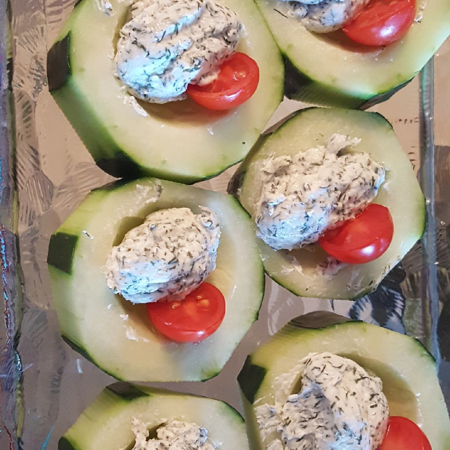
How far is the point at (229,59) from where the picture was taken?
Its depth is about 16.9 cm.

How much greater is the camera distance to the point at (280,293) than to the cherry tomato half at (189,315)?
5.3 cm, approximately.

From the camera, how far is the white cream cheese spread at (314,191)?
It's about 17.4 cm away.

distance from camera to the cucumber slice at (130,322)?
Approximately 17.0 cm.

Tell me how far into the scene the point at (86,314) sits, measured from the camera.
Maybe 16.3 cm.

